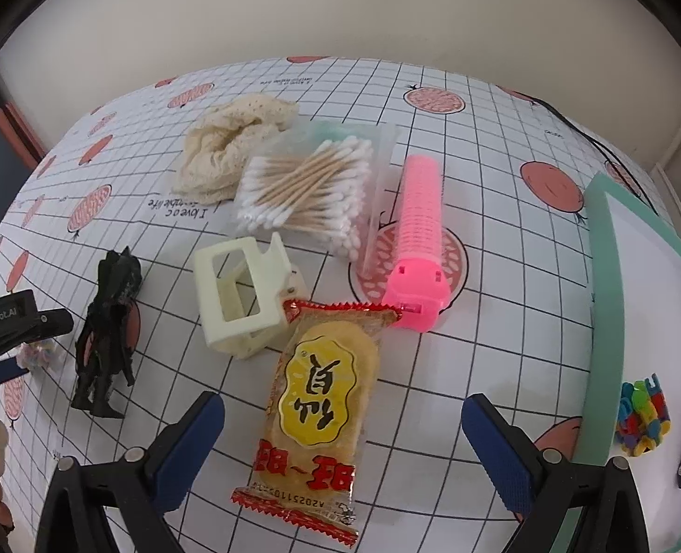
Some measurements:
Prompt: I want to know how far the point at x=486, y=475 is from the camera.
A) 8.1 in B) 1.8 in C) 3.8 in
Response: C)

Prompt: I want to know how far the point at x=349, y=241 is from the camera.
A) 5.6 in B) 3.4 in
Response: A)

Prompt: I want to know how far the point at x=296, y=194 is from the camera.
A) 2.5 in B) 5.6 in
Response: B)

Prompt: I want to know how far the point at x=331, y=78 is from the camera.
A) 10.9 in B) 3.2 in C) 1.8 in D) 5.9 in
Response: A)

